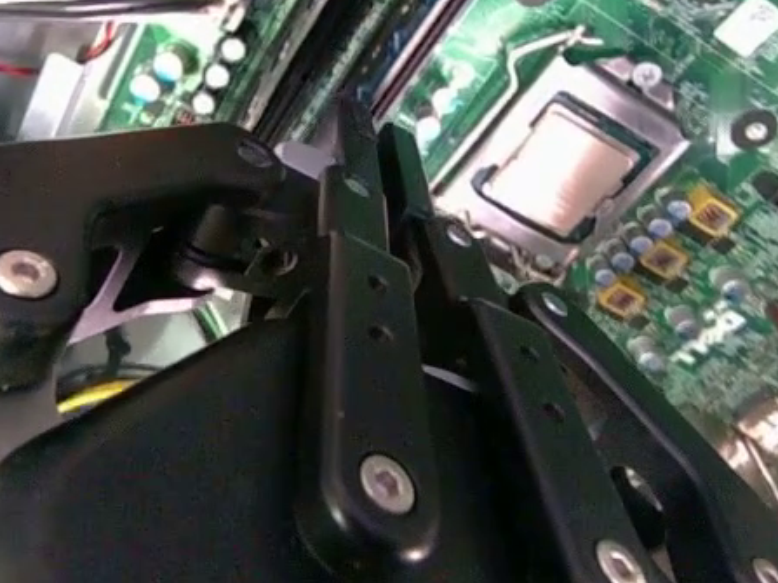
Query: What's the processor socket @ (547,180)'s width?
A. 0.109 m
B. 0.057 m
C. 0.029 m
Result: B. 0.057 m
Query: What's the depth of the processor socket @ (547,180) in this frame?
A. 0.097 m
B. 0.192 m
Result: B. 0.192 m
